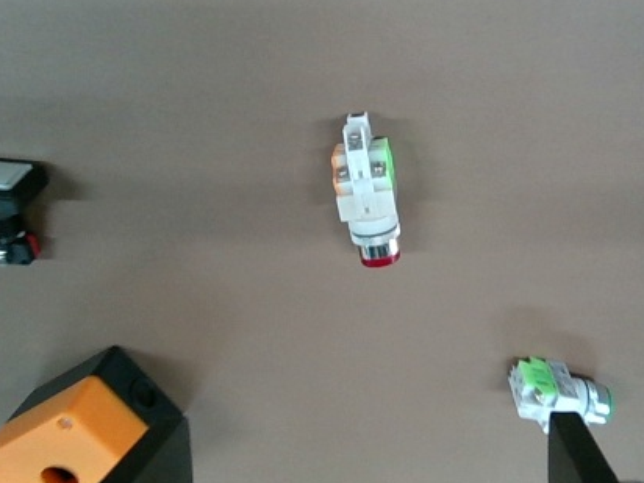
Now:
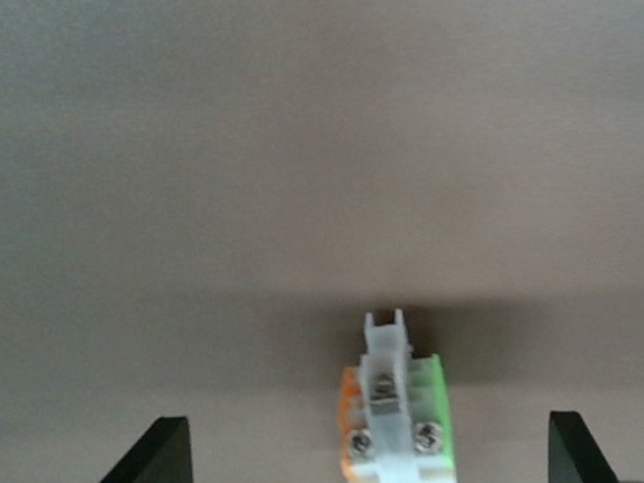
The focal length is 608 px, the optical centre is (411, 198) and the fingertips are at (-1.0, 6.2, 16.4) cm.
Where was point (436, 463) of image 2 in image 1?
[383, 182]
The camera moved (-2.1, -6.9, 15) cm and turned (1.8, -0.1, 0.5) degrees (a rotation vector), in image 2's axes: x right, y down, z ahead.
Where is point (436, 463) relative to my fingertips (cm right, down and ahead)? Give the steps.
Same point in image 1: (383, 182)
Lens distortion: small
Corrected for the turn = (383, 182) rotated by (-1.8, 0.1, -0.5) degrees = (384, 201)
Shift in y = 201 - 463 = -262 px
Pixels from centre = 201 - 198 = 3 px
Depth = (focal length * move down - pixels from centre * move ahead) / shift = (608 * (-6.9) - 3 * 15) / (-262) = (-4195.2 - 45) / (-262) = -4240.2 / (-262) = 16.2 cm
Right of the camera = (x - centre x) * depth / focal length = (436 - 411) * 16.2 / 608 = 0.7 cm
Down from the camera = (y - centre y) * depth / focal length = (463 - 198) * 16.2 / 608 = 7.1 cm
From the fingertips = (right, down, depth) - fingertips = (0.7, 7.1, 16.2) - (-1.0, 6.2, 16.4) = (1.7, 0.9, -0.2) cm
Between the fingers? yes
